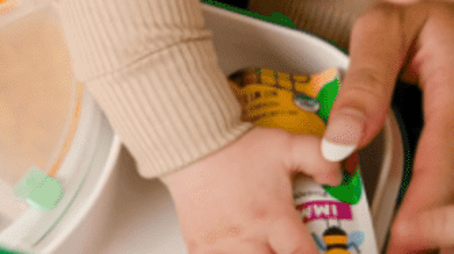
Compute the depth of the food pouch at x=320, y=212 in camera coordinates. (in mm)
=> About 461 millimeters
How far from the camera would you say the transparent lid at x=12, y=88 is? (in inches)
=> About 18.5 inches
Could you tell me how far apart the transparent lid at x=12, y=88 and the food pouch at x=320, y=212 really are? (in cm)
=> About 14.3 centimeters
